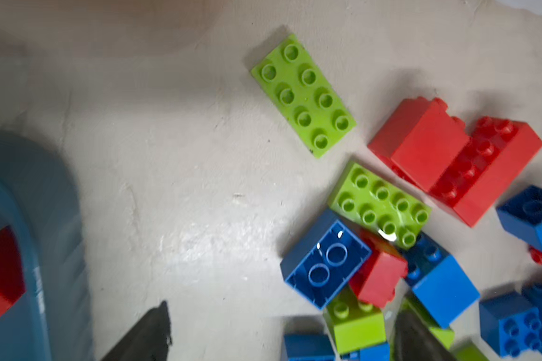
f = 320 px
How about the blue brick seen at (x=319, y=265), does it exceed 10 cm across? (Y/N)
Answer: N
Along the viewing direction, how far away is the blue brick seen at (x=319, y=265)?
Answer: 0.194 m
